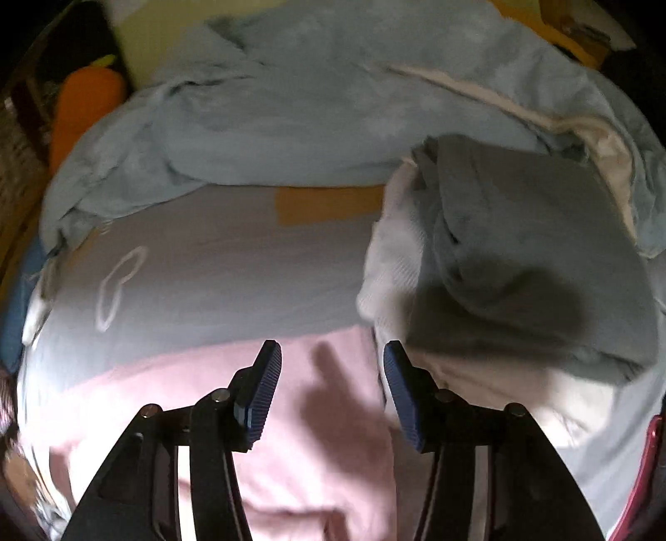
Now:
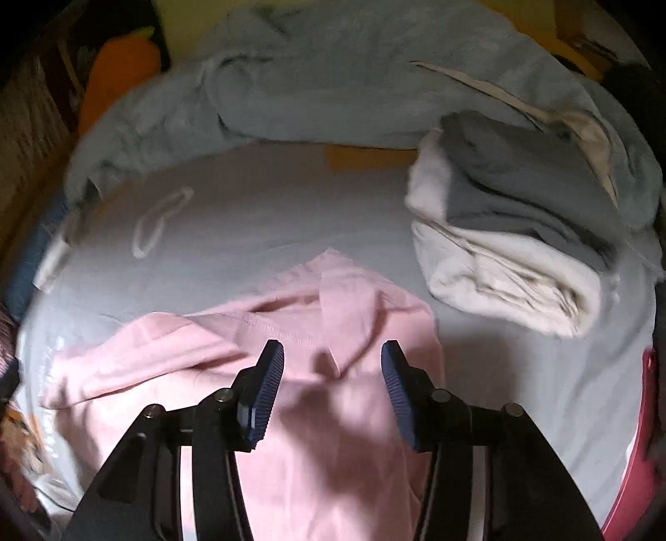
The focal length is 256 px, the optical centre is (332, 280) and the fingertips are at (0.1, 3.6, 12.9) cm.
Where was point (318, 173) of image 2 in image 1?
[269, 228]
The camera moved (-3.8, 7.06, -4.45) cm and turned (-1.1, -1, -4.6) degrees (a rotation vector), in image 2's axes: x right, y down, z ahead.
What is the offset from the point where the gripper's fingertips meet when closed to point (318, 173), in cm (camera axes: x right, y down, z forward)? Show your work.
Same point in image 1: (269, 228)
Lens distortion: too large to triangulate
Estimated depth ≈ 29.5 cm
Right of the camera ≈ -1.8 cm
Down from the camera ≈ -13.2 cm
From the fingertips = (right, down, depth) - fingertips = (-1.8, -13.2, 29.5) - (0.1, 3.6, 12.9) = (-1.9, -16.8, 16.6) cm
Would the fingertips close on that exact spot? no
